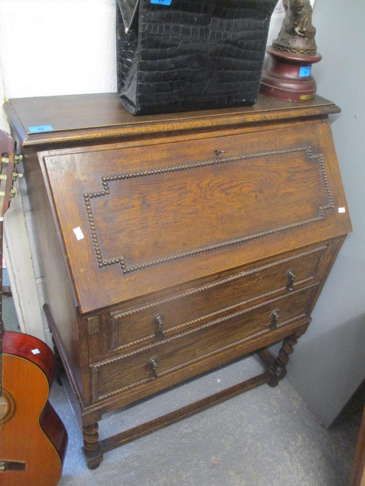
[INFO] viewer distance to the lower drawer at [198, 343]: 55.3 in.
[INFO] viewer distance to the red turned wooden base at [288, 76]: 55.7 in.
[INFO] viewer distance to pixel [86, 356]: 47.4 in.
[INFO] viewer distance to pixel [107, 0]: 50.0 in.
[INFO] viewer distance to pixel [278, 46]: 55.2 in.
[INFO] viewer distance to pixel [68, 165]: 44.3 in.
